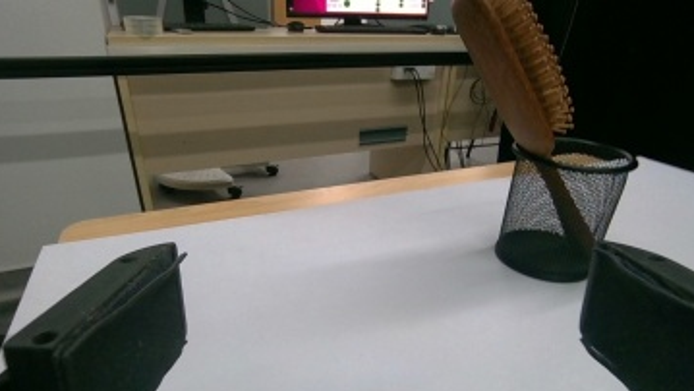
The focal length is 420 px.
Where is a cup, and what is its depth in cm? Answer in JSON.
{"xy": [567, 182], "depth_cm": 30.8}
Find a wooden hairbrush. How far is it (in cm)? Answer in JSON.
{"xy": [505, 41], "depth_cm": 27.0}
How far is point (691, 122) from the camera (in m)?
1.233
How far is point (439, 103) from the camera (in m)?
1.672
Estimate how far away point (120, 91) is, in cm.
123.8
